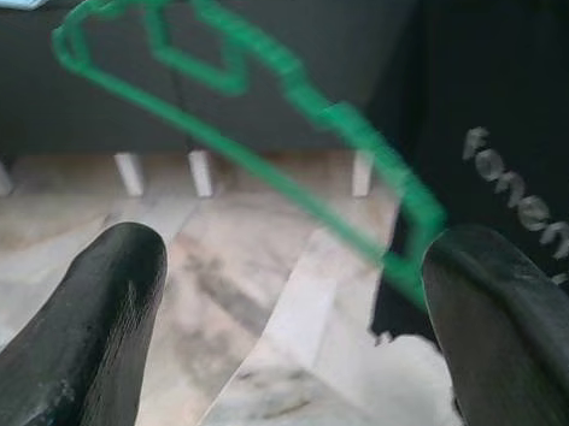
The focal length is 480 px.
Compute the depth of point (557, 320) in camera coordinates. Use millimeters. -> 67 millimeters
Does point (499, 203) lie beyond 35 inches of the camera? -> no
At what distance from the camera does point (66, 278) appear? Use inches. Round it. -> 3 inches
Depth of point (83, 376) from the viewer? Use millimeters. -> 58 millimeters
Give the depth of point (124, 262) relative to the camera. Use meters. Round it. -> 0.08 meters
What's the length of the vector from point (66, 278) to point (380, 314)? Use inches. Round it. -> 29 inches
